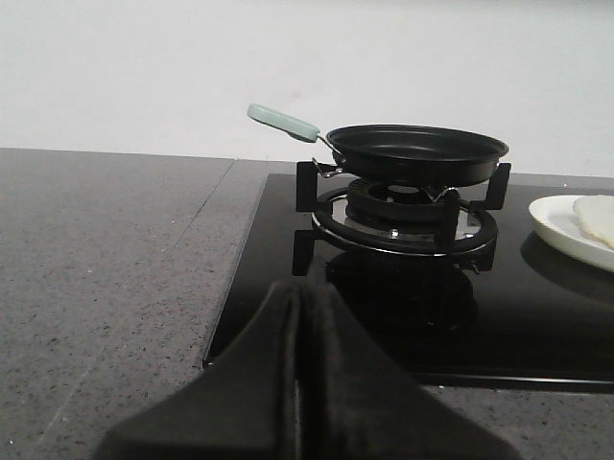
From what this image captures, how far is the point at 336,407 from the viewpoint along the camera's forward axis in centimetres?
6.8

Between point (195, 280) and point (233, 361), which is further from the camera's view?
point (195, 280)

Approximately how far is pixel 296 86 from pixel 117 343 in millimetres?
509

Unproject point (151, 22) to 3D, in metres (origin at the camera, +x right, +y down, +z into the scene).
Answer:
(-0.222, -0.264, 0.671)

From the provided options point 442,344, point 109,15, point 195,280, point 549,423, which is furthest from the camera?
point 109,15

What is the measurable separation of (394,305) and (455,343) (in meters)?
0.051

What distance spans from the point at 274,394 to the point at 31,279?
0.337 metres

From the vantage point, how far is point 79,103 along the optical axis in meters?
0.711

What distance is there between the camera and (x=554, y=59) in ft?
2.257

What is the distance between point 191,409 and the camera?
0.064 metres

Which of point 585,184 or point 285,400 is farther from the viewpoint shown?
point 585,184

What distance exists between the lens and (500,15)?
0.668m

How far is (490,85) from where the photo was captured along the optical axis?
0.700 m

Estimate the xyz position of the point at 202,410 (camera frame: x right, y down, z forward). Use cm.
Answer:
(-1.4, 2.7, 6.4)

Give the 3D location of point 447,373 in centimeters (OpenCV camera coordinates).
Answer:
(7.6, 9.0, 25.7)

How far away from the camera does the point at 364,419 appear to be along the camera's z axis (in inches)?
2.49

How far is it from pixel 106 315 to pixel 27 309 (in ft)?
0.173

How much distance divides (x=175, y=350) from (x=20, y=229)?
0.254 metres

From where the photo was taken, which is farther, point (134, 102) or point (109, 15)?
point (134, 102)

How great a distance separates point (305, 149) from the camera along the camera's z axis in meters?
0.735

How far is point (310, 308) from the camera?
112mm

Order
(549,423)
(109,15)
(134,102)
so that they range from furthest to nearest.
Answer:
(134,102) → (109,15) → (549,423)

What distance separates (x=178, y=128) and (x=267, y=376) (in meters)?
0.694
